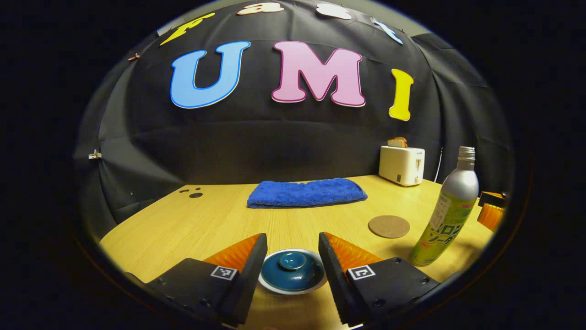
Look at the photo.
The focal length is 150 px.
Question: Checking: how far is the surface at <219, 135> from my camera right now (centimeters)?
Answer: 49.4 centimeters

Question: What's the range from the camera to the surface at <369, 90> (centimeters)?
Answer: 50.2 centimeters

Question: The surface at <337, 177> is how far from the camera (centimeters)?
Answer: 64.8 centimeters

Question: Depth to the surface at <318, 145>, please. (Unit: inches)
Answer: 22.7 inches

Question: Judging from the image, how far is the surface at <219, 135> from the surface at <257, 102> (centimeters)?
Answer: 19.8 centimeters

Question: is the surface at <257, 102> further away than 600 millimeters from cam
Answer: no

